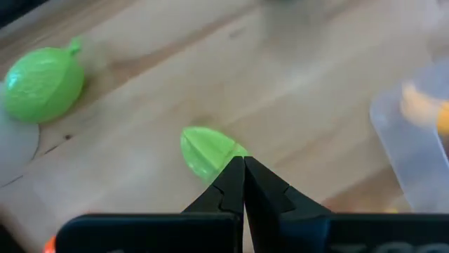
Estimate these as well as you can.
> Looking at the photo, should the gripper move up or down to decrease its distance from the light green ridged toy fruit at pixel (44, 81)?
up
> Which direction should the gripper move sideways to give the light green ridged toy fruit at pixel (44, 81) a wide berth?
right
> Given that the light green ridged toy fruit at pixel (44, 81) won't move, must the light green pointed fruit at pixel (209, 148) go left or right to reach it?
left
